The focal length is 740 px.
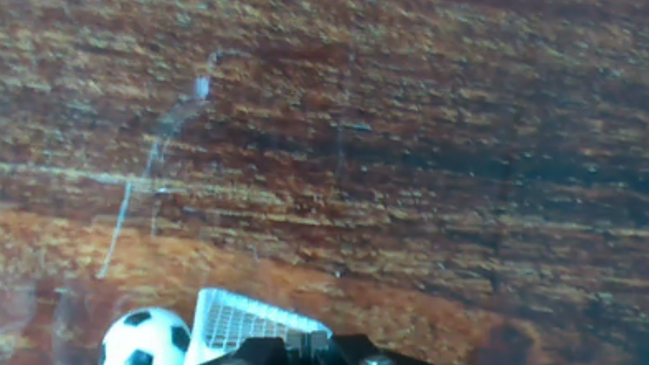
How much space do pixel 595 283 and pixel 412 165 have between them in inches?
3.90

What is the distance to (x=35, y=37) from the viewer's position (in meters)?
0.287

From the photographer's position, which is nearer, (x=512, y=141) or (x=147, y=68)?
(x=147, y=68)

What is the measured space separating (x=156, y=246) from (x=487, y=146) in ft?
0.476

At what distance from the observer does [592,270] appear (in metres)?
0.333

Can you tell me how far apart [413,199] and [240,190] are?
7.3 cm

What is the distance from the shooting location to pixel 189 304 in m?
0.311

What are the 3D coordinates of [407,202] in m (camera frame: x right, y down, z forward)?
(0.035, 0.008, 0.317)

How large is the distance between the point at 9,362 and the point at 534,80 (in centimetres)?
24.5

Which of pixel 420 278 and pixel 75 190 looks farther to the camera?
pixel 420 278

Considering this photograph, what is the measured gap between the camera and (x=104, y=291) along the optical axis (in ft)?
1.000

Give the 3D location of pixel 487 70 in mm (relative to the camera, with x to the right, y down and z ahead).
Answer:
(69, -47, 313)

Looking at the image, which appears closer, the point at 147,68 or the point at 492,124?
the point at 147,68

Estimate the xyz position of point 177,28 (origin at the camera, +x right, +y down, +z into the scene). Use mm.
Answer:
(-58, -61, 293)

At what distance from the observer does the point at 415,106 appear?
31.1 cm

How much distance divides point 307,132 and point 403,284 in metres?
0.078

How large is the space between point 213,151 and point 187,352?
0.259ft

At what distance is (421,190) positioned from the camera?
317 mm

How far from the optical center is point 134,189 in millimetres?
301

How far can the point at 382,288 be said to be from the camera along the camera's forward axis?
321mm

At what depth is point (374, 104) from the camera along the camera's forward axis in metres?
0.309
